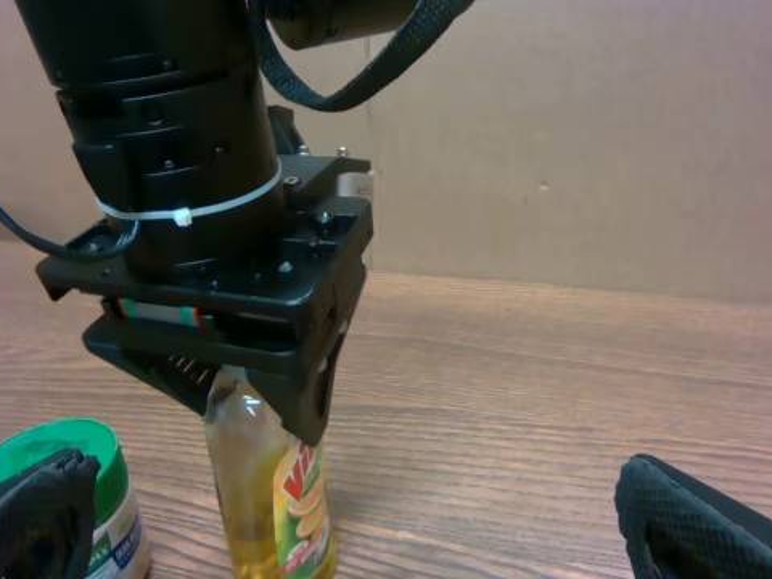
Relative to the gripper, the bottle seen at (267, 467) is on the left.
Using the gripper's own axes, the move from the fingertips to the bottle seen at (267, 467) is 0.043 m left, 0.088 m down and 0.095 m forward.
